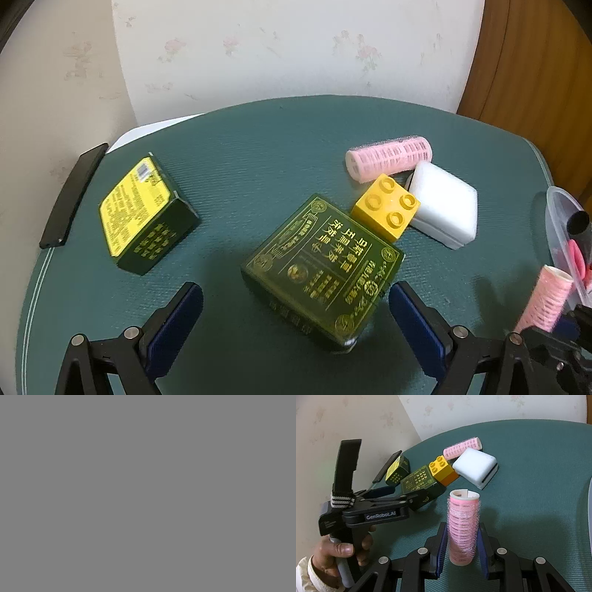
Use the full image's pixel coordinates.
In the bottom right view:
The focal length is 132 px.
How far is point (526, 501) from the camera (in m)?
0.148
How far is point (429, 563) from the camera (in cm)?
6.8
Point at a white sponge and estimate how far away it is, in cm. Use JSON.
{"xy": [474, 468], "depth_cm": 17.9}
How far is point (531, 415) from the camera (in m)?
0.386
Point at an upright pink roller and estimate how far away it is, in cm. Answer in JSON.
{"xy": [463, 528], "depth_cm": 9.7}
